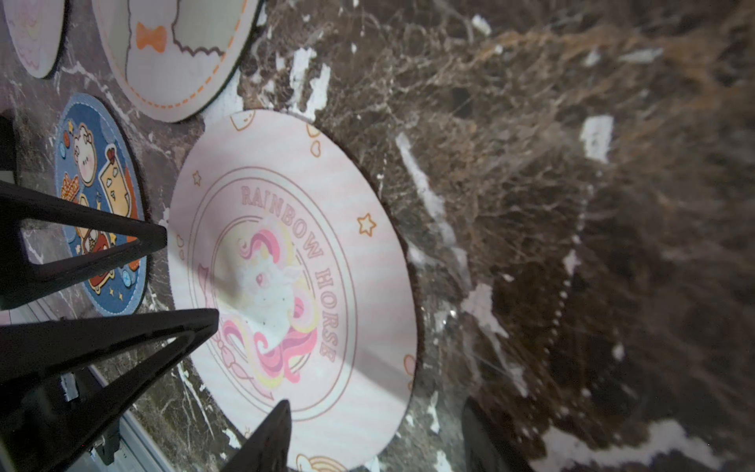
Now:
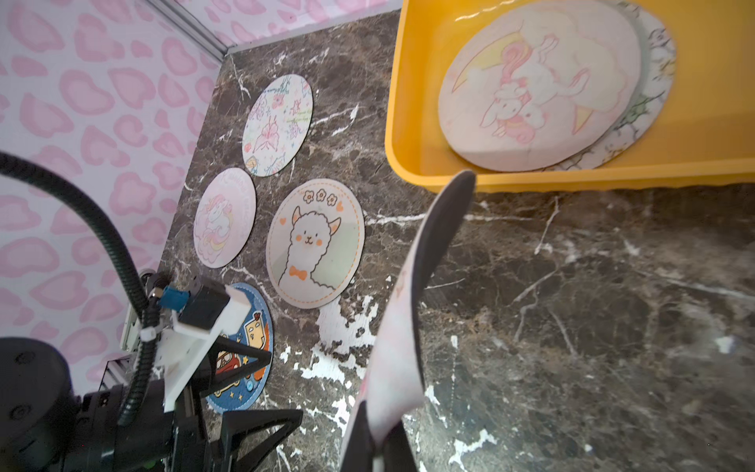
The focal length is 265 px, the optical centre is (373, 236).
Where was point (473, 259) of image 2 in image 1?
out of view
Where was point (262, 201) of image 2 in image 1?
out of view
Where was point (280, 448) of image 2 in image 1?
[184, 376]
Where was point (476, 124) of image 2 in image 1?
out of view
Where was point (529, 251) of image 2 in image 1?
out of view
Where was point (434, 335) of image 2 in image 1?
[512, 130]
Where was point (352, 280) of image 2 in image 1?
[259, 15]
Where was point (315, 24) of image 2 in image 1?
out of view
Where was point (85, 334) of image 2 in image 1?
out of view
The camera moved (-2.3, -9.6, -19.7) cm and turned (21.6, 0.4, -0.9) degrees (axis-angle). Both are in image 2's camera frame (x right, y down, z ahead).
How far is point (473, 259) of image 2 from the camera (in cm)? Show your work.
In image 1: out of view, so can't triangulate
Estimated depth ≈ 27.7 cm
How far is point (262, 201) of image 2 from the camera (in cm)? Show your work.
In image 1: out of view, so can't triangulate
Estimated depth ≈ 45.3 cm
